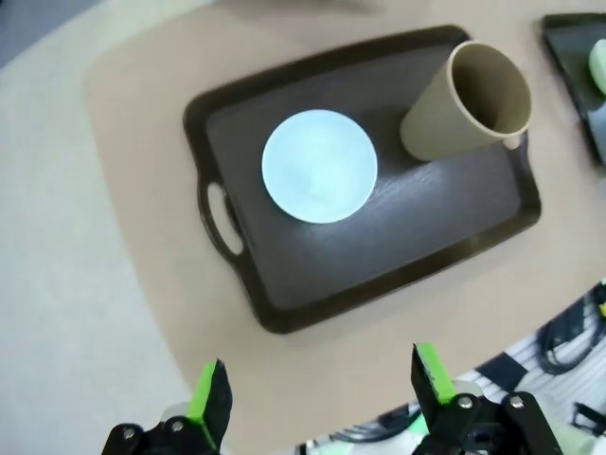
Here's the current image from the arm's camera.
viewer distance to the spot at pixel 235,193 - 37.4 centimetres
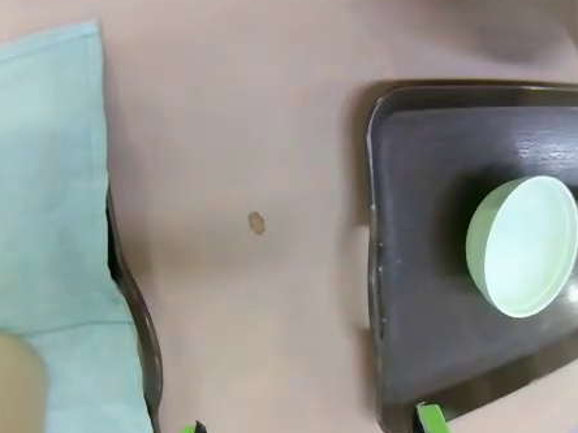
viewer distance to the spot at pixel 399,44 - 34.2 centimetres
